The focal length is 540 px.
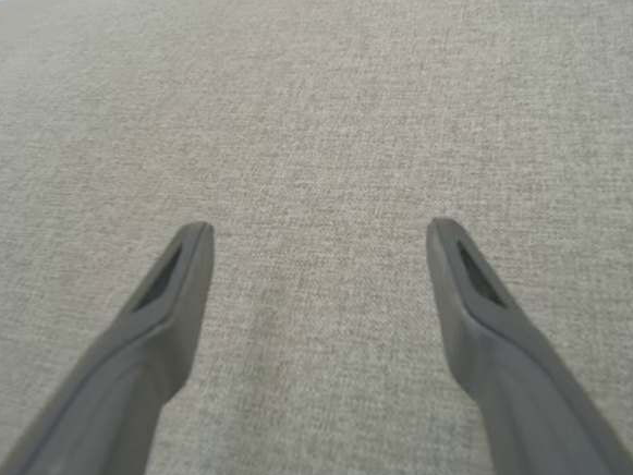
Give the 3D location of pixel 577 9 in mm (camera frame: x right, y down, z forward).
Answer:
(94, -82, 183)

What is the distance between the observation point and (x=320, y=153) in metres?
0.168

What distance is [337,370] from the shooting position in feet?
0.398

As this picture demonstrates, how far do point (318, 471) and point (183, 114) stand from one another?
14.4cm

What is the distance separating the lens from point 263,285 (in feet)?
0.466

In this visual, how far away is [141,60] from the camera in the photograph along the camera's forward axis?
0.817 feet

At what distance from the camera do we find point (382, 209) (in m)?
0.146

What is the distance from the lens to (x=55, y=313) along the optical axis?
15.8 cm

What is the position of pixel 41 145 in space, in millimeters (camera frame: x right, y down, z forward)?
(-111, -38, 219)

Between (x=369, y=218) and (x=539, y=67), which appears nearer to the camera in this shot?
(x=369, y=218)

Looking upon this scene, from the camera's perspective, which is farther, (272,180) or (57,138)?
(57,138)

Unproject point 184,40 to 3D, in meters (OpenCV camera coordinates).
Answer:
(-0.062, -0.094, 0.253)

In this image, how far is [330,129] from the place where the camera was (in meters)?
0.174

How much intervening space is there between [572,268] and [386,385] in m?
0.050

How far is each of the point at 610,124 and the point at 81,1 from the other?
0.332 m

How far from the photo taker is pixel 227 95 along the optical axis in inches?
8.11

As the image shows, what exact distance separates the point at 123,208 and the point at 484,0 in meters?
0.158

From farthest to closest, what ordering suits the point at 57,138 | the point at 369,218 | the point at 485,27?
the point at 57,138
the point at 485,27
the point at 369,218

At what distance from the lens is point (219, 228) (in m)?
0.160

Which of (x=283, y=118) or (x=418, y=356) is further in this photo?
(x=283, y=118)

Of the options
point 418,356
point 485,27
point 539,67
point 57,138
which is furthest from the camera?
point 57,138

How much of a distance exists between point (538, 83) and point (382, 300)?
8.9 cm

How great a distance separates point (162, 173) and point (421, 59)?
99 mm
